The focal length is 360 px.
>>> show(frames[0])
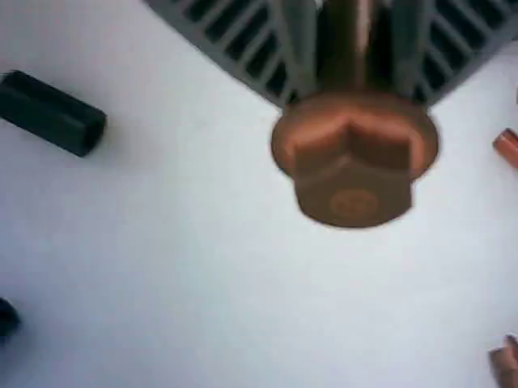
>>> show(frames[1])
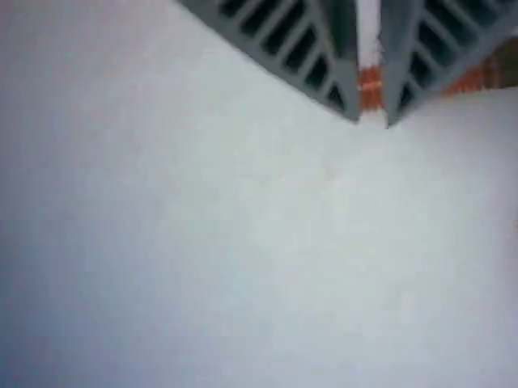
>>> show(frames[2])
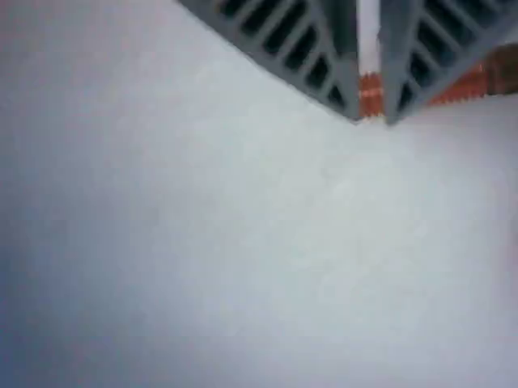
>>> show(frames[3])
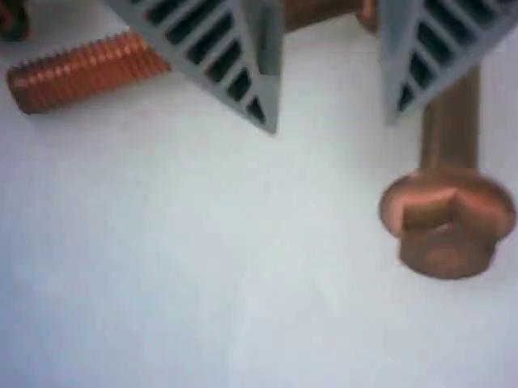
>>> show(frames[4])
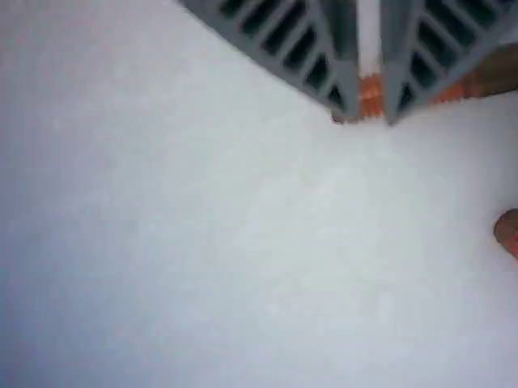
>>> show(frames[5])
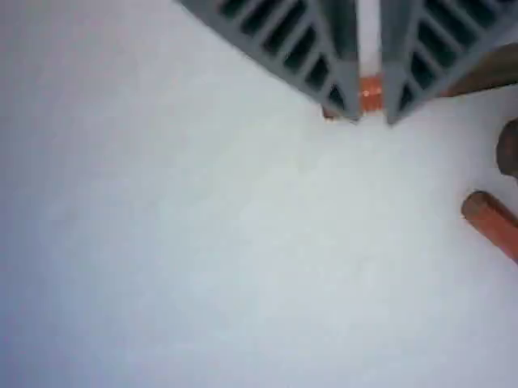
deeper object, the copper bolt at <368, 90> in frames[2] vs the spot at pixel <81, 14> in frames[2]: spot at pixel <81, 14> in frames[2]
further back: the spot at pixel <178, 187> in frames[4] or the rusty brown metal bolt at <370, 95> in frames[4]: spot at pixel <178, 187> in frames[4]
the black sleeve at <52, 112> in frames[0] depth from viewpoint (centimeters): 25.6
